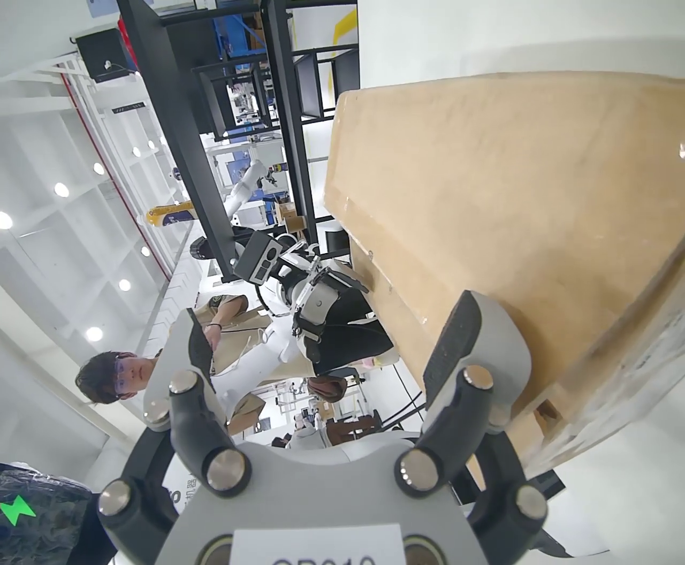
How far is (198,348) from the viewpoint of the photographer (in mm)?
93

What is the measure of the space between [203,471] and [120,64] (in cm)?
504.1

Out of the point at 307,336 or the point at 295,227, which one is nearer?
the point at 307,336

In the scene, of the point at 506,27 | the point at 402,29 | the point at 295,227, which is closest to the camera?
the point at 506,27

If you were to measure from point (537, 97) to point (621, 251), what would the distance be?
52 millimetres

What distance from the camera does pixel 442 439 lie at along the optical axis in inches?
2.46

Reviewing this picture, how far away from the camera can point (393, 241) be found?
0.16m

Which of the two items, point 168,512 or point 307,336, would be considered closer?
point 168,512

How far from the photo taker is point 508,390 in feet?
0.23

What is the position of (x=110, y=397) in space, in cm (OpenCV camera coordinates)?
(-82.6, 41.0, 91.9)

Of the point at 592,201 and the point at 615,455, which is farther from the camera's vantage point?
the point at 615,455

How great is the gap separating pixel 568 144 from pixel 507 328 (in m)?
0.05

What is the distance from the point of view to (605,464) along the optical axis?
0.769 feet

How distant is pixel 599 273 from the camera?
6.2cm

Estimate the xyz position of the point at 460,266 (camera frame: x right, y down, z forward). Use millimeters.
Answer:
(51, -7, 107)

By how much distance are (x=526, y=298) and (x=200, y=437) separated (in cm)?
10.2

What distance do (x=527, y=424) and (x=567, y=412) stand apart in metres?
0.02

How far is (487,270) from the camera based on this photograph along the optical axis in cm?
9.4

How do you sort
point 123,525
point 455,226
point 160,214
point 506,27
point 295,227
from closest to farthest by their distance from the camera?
point 123,525, point 455,226, point 506,27, point 160,214, point 295,227

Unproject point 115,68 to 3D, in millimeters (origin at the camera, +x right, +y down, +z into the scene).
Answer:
(-2918, -2875, 3087)

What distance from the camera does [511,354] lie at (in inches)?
2.87

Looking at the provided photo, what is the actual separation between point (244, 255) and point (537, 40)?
36.6 cm

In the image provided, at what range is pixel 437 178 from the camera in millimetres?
115
